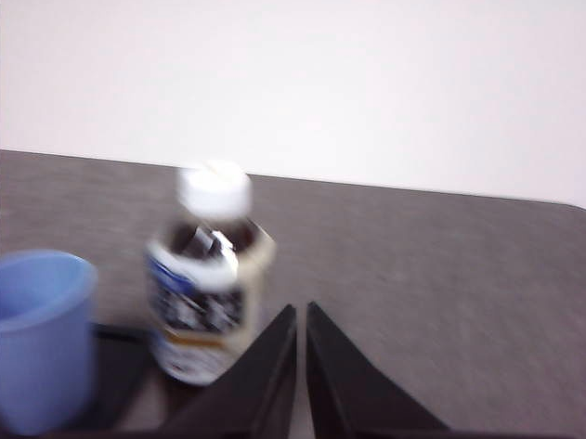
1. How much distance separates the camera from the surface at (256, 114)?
~707 mm
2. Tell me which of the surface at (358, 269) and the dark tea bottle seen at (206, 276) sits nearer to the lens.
The dark tea bottle seen at (206, 276)
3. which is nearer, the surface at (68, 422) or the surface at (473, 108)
The surface at (68, 422)
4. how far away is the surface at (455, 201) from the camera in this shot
~701 mm
